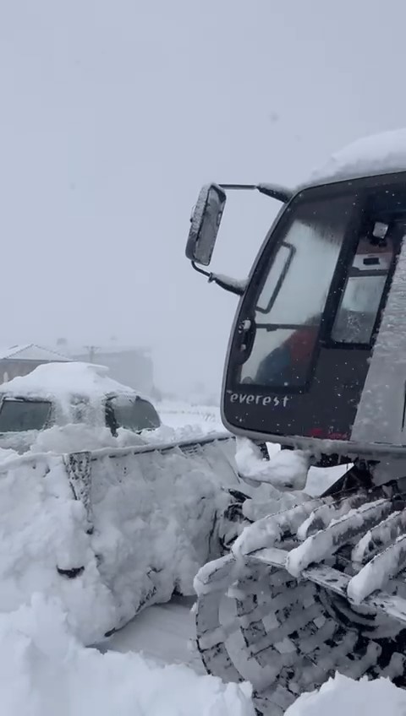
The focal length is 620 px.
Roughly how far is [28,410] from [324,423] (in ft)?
19.7

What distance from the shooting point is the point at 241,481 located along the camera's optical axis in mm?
5051

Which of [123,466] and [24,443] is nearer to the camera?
[123,466]

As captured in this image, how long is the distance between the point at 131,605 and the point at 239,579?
1.14m

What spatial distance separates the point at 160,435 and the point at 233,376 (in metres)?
3.45

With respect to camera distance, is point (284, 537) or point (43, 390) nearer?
point (284, 537)

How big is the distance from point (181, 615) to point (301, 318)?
1.95 meters

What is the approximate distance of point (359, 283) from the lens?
3412 mm

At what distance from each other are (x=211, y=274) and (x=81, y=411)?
4.79 metres

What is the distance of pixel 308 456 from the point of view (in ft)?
10.9

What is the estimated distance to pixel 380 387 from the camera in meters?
3.03

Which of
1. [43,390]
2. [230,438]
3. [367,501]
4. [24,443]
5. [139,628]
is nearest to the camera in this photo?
[367,501]

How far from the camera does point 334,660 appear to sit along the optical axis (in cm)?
298

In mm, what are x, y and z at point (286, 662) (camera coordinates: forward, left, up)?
(2748, -367, -1343)

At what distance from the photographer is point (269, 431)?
3.43m

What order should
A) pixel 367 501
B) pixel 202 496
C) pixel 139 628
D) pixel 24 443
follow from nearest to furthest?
pixel 367 501
pixel 139 628
pixel 202 496
pixel 24 443

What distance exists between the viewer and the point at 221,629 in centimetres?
267

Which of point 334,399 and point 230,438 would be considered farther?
point 230,438

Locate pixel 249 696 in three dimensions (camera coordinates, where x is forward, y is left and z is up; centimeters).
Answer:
(232, -17, -126)

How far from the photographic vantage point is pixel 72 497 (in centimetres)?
353

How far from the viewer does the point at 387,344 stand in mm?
3107

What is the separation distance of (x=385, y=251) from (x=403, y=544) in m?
1.65

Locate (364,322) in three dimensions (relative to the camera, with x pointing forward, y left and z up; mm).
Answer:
(3324, -863, 187)
